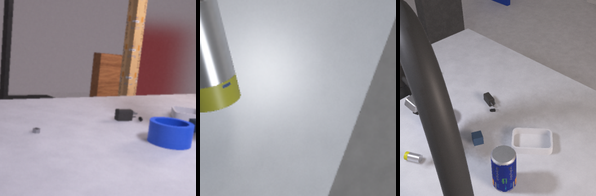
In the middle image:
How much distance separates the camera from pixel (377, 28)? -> Pixel (377, 28) sits about 24.6 cm away.
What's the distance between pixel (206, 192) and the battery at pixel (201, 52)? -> approx 9.1 cm
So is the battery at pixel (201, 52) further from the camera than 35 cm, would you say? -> No
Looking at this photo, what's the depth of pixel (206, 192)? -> It's roughly 24.3 cm from the lens.
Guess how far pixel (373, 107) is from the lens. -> Its depth is about 117.7 cm.
